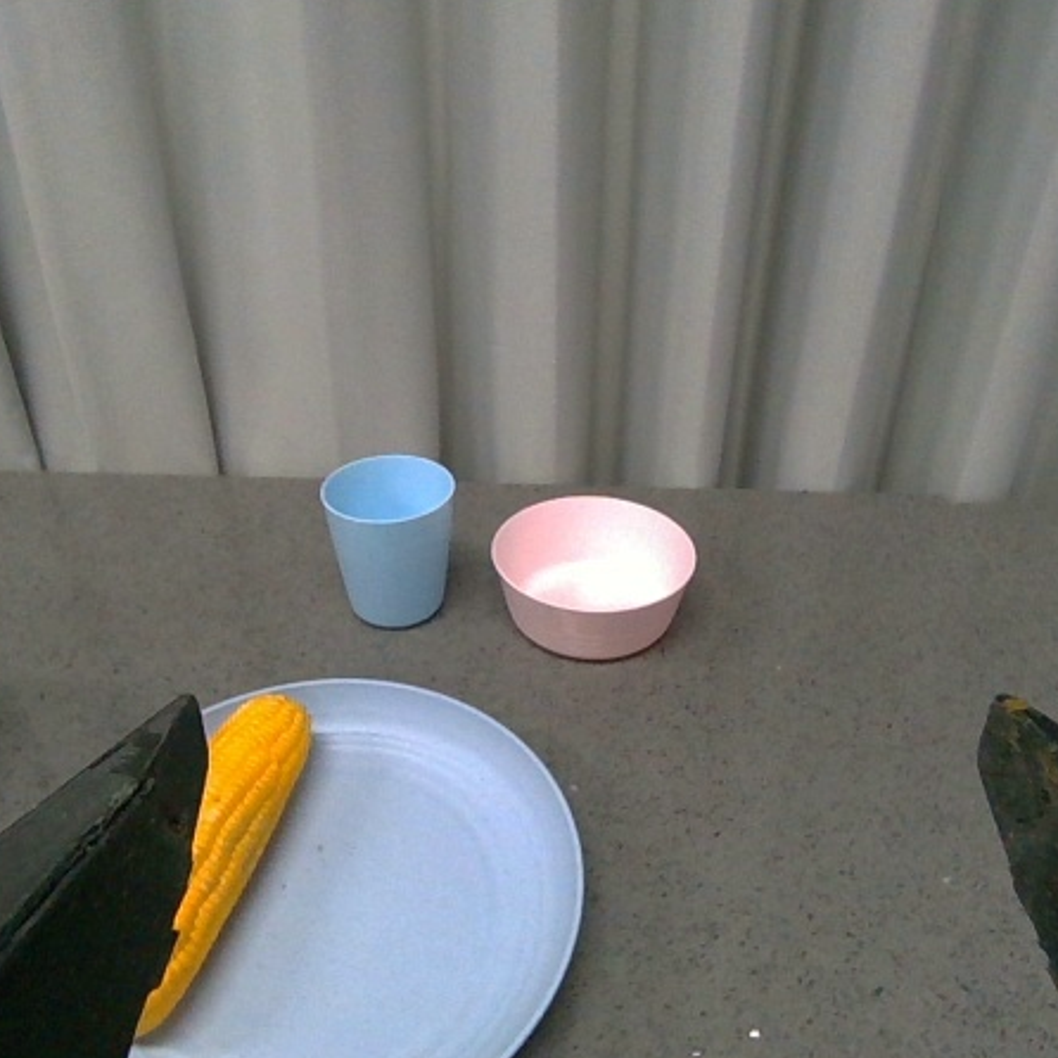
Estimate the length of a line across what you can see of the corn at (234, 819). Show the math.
Physical size ≈ 14.3 cm
Edge pixels: (170, 1013), (276, 696)
Size in the image = √((276 − 170)² + (1013 − 696)²) = 334 px
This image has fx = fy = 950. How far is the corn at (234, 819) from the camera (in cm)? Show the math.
Depth = focal length × physical size ÷ size in the image = 950 × 14.3 ÷ 334 = 40.7 cm
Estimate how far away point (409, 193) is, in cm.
62.6
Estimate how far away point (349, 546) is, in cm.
54.1
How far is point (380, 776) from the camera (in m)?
0.459
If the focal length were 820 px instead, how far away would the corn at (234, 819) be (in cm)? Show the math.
Depth = focal length × physical size ÷ size in the image = 820 × 14.3 ÷ 334 = 35.1 cm
